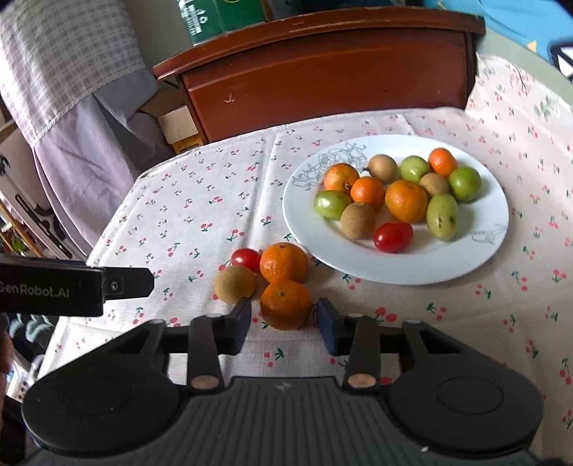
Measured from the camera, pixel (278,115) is 37.4 centimetres away.
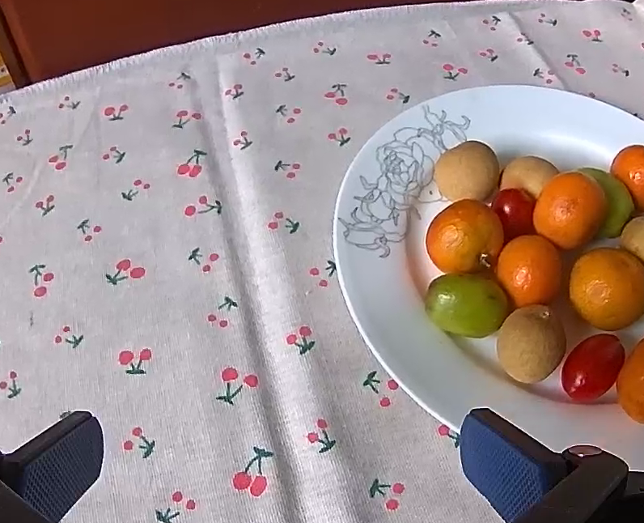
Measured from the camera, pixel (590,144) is 29.0 centimetres away.
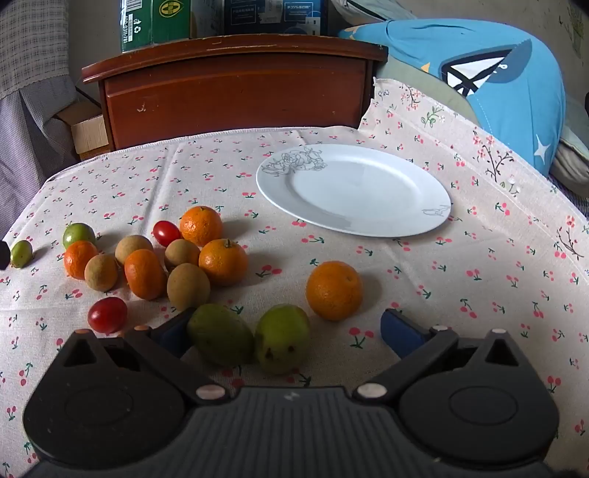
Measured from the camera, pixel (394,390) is 5.6 centimetres away.
